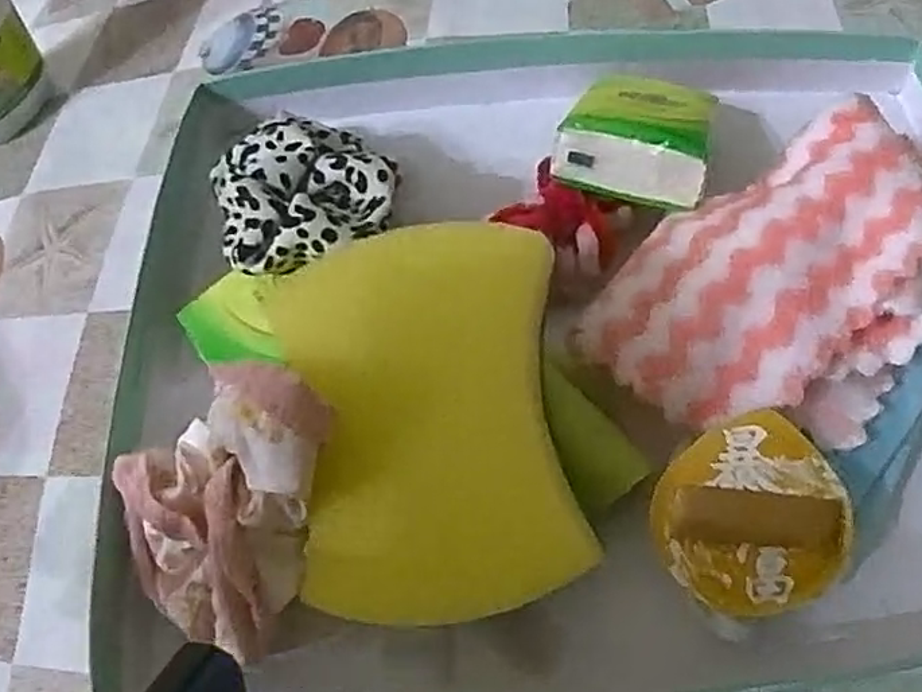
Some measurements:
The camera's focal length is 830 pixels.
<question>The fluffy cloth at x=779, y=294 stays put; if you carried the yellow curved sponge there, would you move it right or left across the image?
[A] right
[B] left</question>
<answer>A</answer>
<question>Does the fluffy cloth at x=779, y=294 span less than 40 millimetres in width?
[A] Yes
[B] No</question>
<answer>B</answer>
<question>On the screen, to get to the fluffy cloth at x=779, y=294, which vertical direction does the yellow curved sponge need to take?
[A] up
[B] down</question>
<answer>A</answer>
